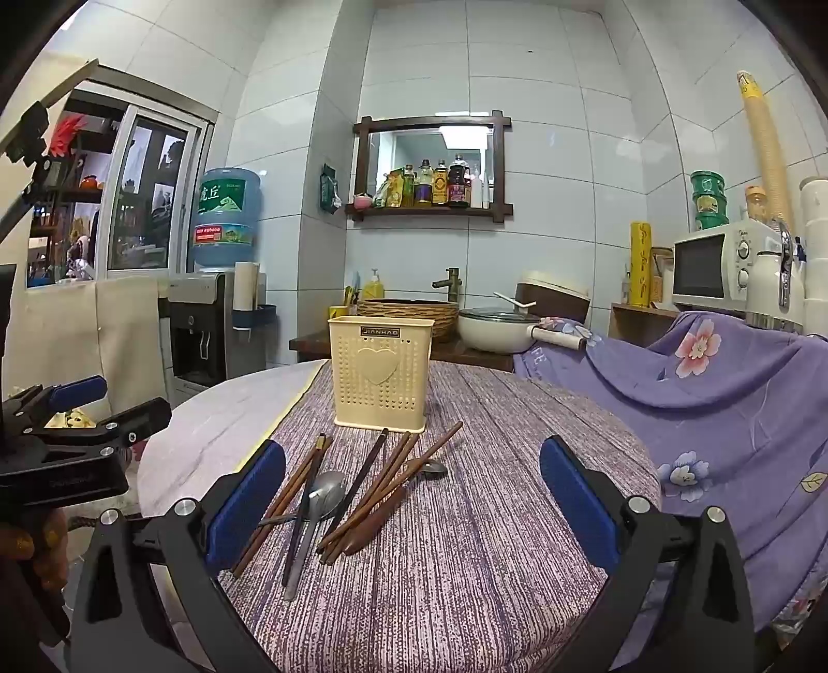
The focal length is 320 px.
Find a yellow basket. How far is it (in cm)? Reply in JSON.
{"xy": [378, 356], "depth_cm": 42.3}
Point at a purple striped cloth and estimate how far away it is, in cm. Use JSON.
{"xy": [478, 575], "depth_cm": 19.0}
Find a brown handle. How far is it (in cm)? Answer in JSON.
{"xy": [369, 529], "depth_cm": 23.1}
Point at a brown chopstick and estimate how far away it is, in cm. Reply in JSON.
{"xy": [418, 464], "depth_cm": 31.9}
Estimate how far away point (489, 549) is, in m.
0.220
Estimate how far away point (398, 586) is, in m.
0.181
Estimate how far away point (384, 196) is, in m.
1.319
